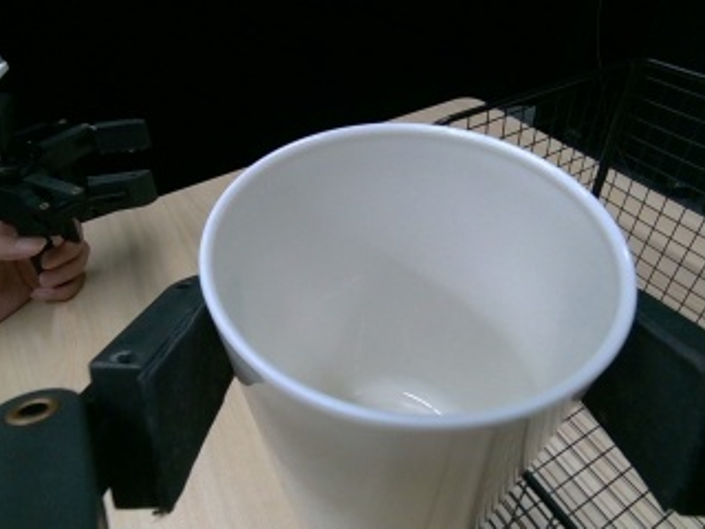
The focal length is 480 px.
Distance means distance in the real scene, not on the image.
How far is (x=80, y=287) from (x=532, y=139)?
48.1 cm

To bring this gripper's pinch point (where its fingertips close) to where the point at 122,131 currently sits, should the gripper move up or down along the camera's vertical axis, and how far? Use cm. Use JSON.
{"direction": "up", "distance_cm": 11.7}

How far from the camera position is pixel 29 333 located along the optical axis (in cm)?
37.4

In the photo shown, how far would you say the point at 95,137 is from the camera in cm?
38.7

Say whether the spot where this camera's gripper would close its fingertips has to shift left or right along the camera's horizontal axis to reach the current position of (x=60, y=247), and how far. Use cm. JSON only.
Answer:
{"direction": "left", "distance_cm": 23.5}

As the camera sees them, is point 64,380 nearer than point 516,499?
No

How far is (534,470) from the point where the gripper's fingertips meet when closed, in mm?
209

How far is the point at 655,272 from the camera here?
372 mm

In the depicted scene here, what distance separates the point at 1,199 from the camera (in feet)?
0.996

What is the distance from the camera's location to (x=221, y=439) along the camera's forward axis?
0.977 feet

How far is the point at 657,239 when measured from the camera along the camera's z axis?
0.401 m

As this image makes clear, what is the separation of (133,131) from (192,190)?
0.115m

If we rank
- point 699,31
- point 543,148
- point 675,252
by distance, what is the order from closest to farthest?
point 675,252, point 543,148, point 699,31

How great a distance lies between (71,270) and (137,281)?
50 millimetres

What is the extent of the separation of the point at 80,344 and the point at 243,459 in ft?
0.554

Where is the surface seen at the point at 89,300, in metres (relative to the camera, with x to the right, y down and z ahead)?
(-0.218, 0.030, 0.395)

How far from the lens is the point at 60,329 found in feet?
1.228

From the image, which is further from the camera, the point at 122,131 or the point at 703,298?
the point at 122,131

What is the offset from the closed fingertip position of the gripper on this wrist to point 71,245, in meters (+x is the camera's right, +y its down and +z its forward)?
(-0.230, -0.021, 0.263)

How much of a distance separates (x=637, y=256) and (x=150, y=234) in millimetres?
430

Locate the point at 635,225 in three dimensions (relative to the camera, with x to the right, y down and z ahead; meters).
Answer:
(0.247, -0.034, 0.416)

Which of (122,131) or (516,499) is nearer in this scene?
(516,499)

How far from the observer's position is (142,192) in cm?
32.8

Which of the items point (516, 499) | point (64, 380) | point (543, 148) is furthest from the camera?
point (543, 148)

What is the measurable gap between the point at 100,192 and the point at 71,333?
127 mm

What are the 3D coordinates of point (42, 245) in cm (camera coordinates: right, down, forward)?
(-22.0, -1.3, 33.7)

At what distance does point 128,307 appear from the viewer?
0.388 metres
